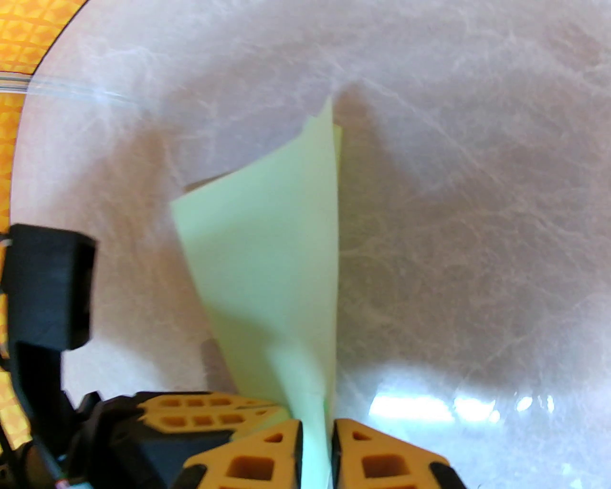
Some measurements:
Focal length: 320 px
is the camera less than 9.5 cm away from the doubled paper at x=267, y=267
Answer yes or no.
no
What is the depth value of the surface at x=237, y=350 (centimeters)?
14.8 cm
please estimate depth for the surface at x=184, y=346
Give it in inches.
6.5 in
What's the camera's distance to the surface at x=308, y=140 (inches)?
4.6 in
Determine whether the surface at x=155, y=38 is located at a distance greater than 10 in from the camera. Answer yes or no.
no
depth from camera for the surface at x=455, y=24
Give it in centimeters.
7.9 cm
